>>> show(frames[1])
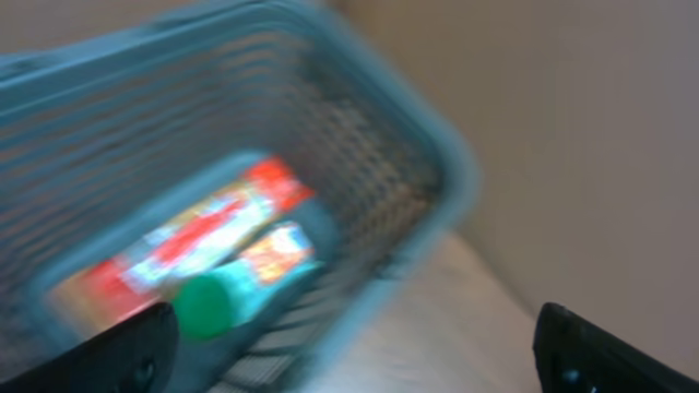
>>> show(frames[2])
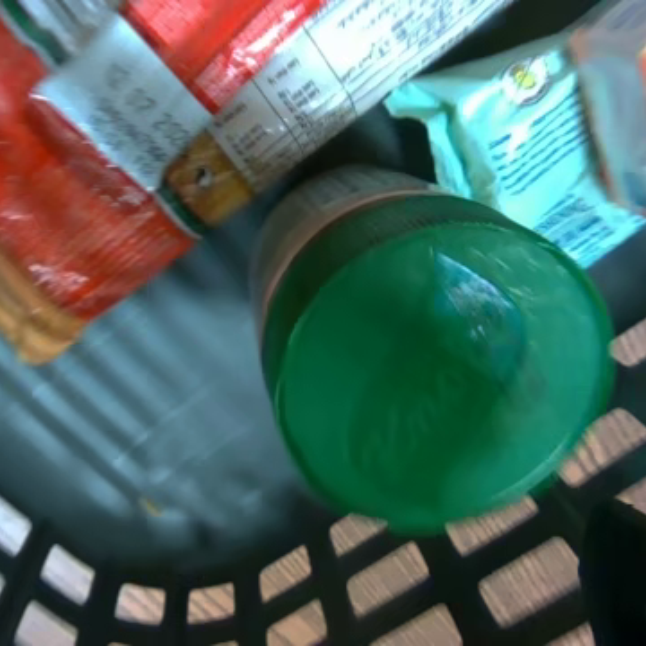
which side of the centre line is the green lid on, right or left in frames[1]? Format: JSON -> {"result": "left"}
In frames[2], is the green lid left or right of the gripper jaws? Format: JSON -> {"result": "right"}
